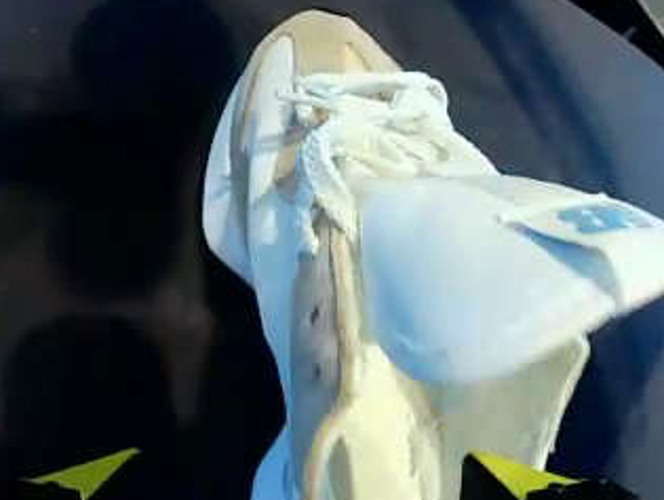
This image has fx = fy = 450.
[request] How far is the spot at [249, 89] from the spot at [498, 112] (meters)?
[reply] ~0.214 meters
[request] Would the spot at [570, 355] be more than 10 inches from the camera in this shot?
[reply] No.
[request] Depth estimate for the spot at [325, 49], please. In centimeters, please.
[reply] I'd estimate 17.1 centimeters.
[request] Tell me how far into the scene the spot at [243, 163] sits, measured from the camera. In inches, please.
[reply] 6.0 inches, roughly.
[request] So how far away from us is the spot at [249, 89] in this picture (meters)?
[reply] Around 0.166 meters.
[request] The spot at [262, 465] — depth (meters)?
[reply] Estimated at 0.171 meters.
